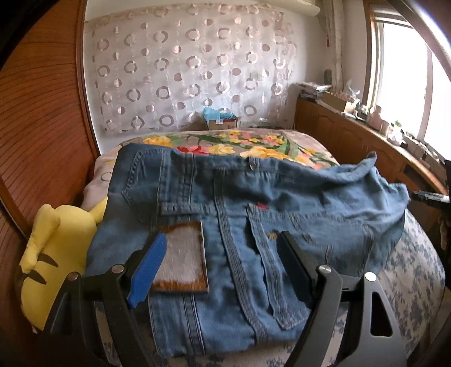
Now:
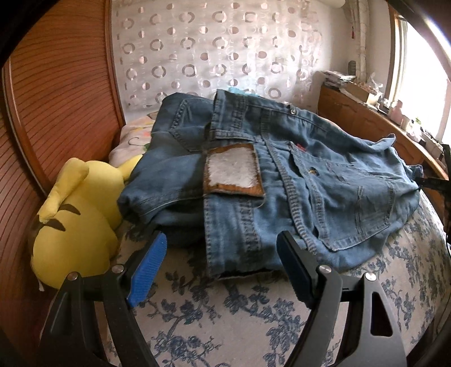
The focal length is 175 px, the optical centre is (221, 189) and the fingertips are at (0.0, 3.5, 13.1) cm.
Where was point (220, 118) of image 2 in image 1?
[166, 188]
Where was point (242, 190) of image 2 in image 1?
[184, 287]
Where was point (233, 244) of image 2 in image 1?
[177, 338]
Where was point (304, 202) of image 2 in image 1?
[255, 286]
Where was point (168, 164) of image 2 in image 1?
[118, 246]
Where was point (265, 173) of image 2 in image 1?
[211, 260]
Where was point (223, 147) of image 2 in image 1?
[170, 226]
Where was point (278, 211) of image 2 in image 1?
[226, 300]
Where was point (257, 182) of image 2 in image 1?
[202, 273]
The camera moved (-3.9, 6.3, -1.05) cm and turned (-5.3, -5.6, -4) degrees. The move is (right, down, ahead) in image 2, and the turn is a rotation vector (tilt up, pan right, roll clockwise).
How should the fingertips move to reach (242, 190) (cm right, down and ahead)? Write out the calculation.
Same point in image 1: (184, 287)
Lens distortion: too large to triangulate
Estimated depth ≈ 14.2 cm
Right of the camera = (x - centre x) × depth / focal length = (242 - 221) × 14.2 / 175 = 1.7 cm
Down from the camera = (y - centre y) × depth / focal length = (190 - 189) × 14.2 / 175 = 0.1 cm
Offset = (right, down, depth) - fingertips = (1.7, 0.1, 14.2) - (0.0, 3.5, 13.1) = (1.7, -3.4, 1.1) cm
Between the fingers? no
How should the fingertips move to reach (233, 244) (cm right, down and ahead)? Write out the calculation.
Same point in image 1: (177, 338)
Lens distortion: too large to triangulate
Estimated depth ≈ 11.9 cm
Right of the camera ≈ 0.9 cm
Down from the camera ≈ 3.9 cm
Offset = (right, down, depth) - fingertips = (0.9, 3.9, 11.9) - (0.0, 3.5, 13.1) = (0.9, 0.4, -1.2) cm
Between the fingers? yes
